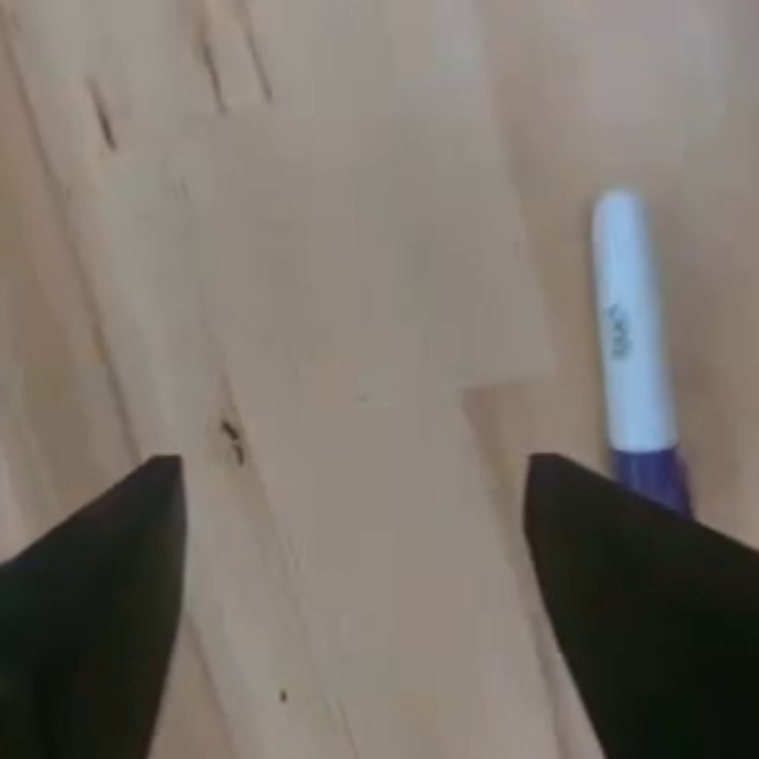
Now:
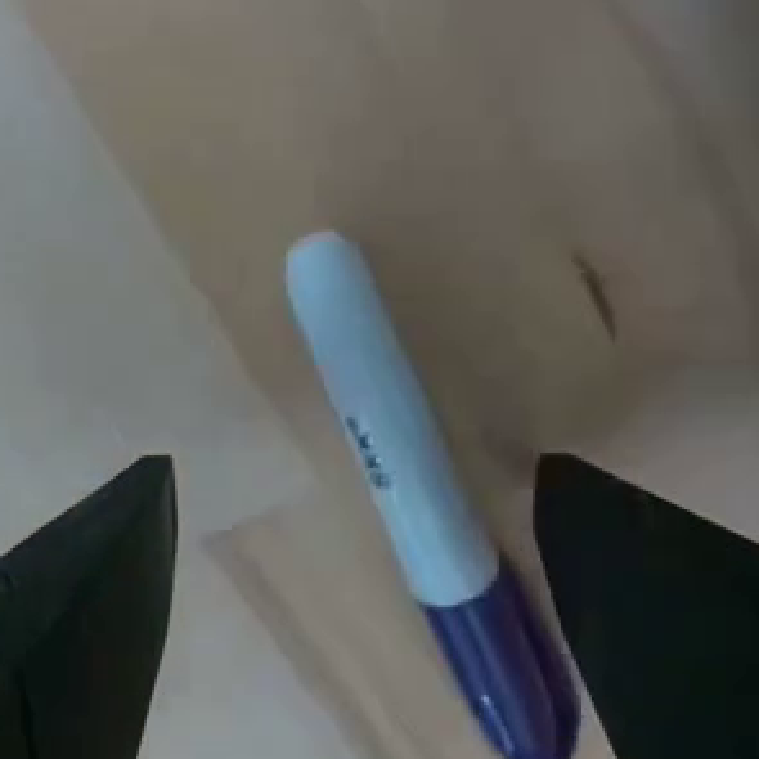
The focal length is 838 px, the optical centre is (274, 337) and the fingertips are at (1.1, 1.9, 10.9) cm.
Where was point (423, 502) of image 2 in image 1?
[644, 374]
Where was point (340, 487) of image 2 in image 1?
[574, 370]
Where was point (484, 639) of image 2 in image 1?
[656, 483]
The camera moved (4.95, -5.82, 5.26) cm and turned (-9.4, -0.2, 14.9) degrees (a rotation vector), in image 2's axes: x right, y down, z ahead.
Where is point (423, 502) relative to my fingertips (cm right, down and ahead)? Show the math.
In image 1: (644, 374)
Lens distortion: small
Corrected for the turn = (644, 374) rotated by (9.4, 0.2, -14.9) degrees = (632, 139)
Disparity in y = 139 − 502 = -363 px
Pixels from centre = 139 − 337 = -198 px
Depth = (focal length × move down − pixels from centre × move ahead) ÷ disparity = (838 × (-5.82) − (-198) × 5.26) ÷ (-363) = (-4877.16 − (-1041.48)) ÷ (-363) = -3835.68 ÷ (-363) = 10.6 cm
Right of the camera = (x − centre x) × depth ÷ focal length = (423 − 274) × 10.6 ÷ 838 = 1.9 cm
Down from the camera = (y − centre y) × depth ÷ focal length = (502 − 337) × 10.6 ÷ 838 = 2.1 cm
From the fingertips = (right, down, depth) − fingertips = (1.9, 2.1, 10.6) − (1.1, 1.9, 10.9) = (0.8, 0.2, -0.3) cm
If I closed now, would that point be between the fingertips? yes
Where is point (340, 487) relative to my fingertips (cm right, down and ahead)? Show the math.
In image 1: (574, 370)
Lens distortion: small
Corrected for the turn = (574, 370) rotated by (9.4, 0.2, -14.9) degrees = (562, 153)
Disparity in y = 153 − 487 = -334 px
Pixels from centre = 153 − 337 = -184 px
Depth = (focal length × move down − pixels from centre × move ahead) ÷ disparity = (838 × (-5.82) − (-184) × 5.26) ÷ (-334) = (-4877.16 − (-967.84)) ÷ (-334) = -3909.32 ÷ (-334) = 11.7 cm
Right of the camera = (x − centre x) × depth ÷ focal length = (340 − 274) × 11.7 ÷ 838 = 0.9 cm
Down from the camera = (y − centre y) × depth ÷ focal length = (487 − 337) × 11.7 ÷ 838 = 2.1 cm
From the fingertips = (right, down, depth) − fingertips = (0.9, 2.1, 11.7) − (1.1, 1.9, 10.9) = (-0.2, 0.2, 0.8) cm
If I closed now, would that point be between the fingertips? maybe
